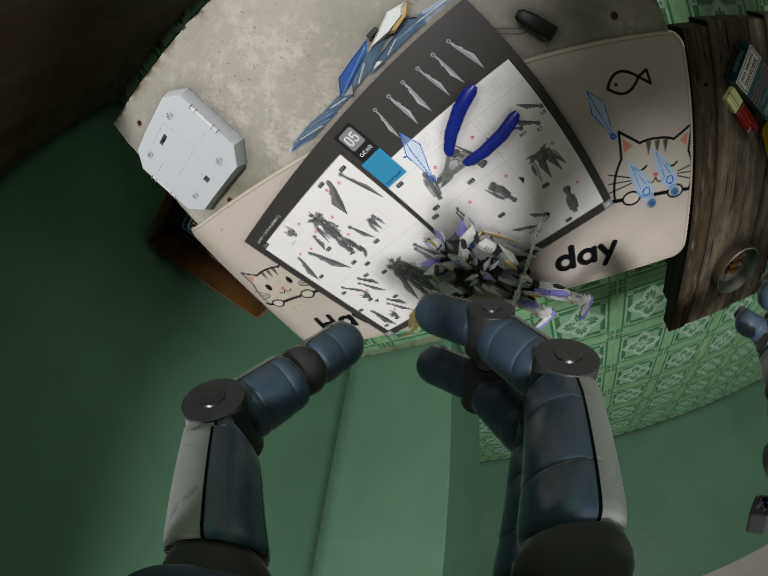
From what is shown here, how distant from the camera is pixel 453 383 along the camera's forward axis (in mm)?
111

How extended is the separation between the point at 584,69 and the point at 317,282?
41.3 centimetres

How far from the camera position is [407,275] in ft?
1.376

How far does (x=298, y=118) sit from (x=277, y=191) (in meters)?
0.094

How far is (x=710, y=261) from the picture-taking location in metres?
0.321

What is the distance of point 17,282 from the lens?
0.287 metres

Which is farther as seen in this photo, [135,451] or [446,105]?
[135,451]

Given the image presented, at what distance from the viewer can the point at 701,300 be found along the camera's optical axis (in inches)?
14.89

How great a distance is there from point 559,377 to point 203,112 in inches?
14.67

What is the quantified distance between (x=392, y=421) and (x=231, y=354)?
48.0cm

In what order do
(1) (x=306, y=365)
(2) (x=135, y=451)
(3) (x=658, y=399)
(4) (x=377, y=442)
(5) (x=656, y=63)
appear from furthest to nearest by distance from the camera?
(3) (x=658, y=399)
(4) (x=377, y=442)
(2) (x=135, y=451)
(5) (x=656, y=63)
(1) (x=306, y=365)

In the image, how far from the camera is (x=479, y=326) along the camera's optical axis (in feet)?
0.314

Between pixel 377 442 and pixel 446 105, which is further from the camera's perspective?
pixel 377 442

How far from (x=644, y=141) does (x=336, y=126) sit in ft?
1.065

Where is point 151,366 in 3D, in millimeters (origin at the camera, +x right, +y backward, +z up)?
(-452, -505, -152)

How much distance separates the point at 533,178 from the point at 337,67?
0.222 m

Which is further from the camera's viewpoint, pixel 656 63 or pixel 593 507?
pixel 656 63

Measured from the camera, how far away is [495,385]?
98 millimetres

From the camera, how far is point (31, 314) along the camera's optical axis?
305 millimetres

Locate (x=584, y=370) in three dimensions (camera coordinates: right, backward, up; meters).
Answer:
(0.046, -0.063, -0.019)

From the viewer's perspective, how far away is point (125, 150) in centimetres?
52.4

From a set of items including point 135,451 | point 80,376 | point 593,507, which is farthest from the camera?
point 135,451

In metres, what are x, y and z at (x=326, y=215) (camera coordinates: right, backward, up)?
(-0.067, -0.365, 0.084)
